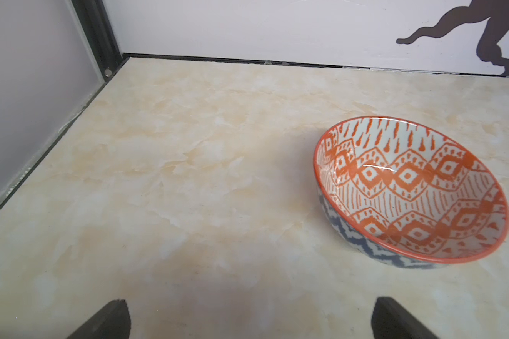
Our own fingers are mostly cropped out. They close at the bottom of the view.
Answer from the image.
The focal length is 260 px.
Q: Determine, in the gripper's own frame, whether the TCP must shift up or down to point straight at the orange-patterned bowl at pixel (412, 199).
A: Down.
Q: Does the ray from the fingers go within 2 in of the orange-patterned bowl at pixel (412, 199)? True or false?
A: False.
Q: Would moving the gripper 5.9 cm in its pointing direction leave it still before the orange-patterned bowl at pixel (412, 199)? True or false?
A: True.
